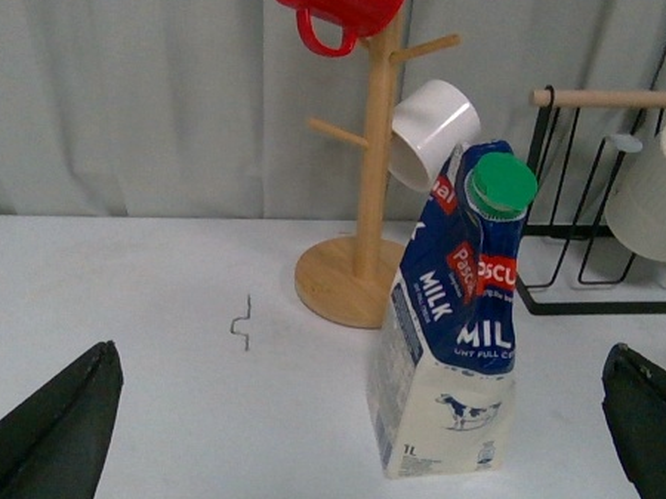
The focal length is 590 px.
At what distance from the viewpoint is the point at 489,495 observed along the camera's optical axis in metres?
0.38

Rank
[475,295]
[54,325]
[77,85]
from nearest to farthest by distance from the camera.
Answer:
[475,295] → [54,325] → [77,85]

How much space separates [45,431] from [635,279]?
0.59 meters

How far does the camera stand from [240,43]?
0.50 metres

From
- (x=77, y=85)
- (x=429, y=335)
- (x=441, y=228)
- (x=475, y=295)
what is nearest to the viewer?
(x=475, y=295)

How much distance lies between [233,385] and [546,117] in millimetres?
329

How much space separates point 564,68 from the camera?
1.787 ft

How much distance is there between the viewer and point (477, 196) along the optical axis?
28.0cm

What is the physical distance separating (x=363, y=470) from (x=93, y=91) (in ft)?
1.30

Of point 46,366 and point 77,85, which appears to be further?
point 77,85

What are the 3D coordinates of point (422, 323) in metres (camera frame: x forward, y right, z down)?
(0.334, 0.049, 0.041)

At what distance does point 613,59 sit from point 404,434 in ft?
1.27

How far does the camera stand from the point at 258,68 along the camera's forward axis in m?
0.52

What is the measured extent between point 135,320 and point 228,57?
9.51 inches

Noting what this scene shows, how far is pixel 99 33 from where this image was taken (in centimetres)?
47.6

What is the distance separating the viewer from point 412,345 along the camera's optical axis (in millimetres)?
336

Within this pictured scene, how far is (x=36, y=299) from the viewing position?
0.51 m

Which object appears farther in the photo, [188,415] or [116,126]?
[116,126]

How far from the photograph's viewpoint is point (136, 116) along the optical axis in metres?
0.53

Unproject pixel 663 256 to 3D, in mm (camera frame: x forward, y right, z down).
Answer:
(502, 272, 6)

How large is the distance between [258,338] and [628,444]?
403 millimetres

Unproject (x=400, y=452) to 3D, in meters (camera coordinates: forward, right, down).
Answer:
(0.367, 0.040, 0.123)

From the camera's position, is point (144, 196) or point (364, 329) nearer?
point (364, 329)
